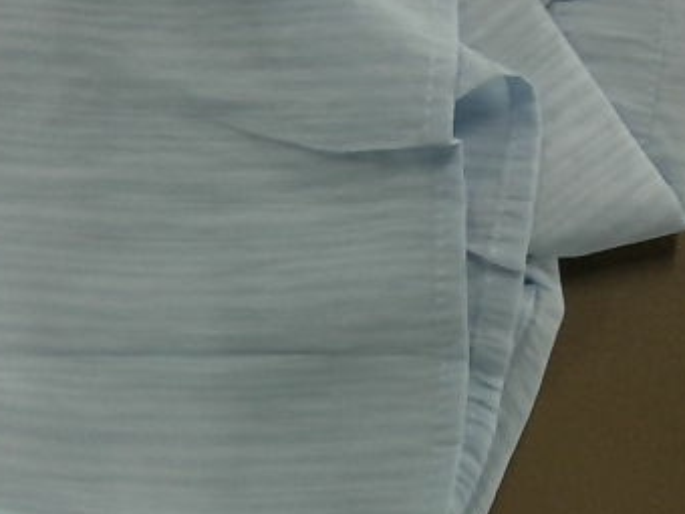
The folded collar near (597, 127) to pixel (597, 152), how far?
0.7 cm.
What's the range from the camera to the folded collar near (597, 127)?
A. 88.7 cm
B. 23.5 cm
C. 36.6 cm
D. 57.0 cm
B. 23.5 cm
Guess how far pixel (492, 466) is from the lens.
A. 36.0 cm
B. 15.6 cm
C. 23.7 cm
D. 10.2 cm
C. 23.7 cm
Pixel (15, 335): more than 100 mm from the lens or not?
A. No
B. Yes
B. Yes
